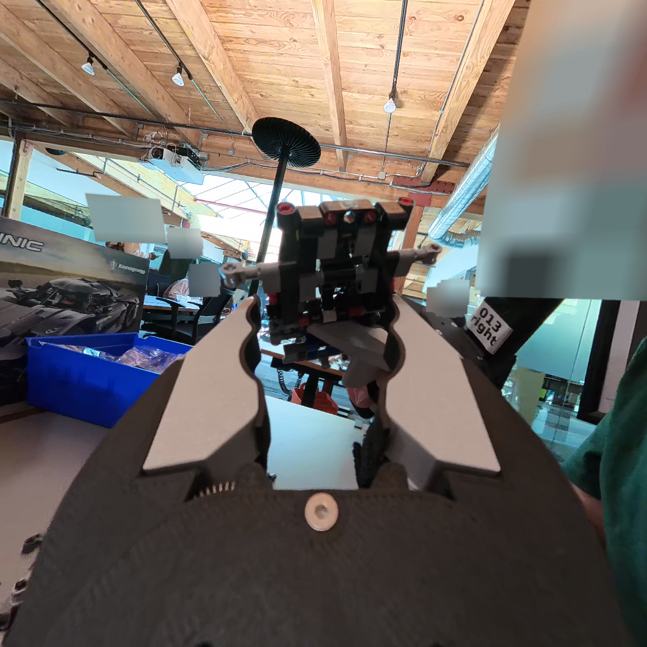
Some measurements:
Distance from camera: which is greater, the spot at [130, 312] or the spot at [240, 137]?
spot at [240, 137]
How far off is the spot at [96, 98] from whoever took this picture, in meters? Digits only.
4.00
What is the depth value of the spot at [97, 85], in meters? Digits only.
3.91
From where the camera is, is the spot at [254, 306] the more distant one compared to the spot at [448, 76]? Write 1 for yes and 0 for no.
0
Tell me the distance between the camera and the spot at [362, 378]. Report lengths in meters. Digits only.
0.20
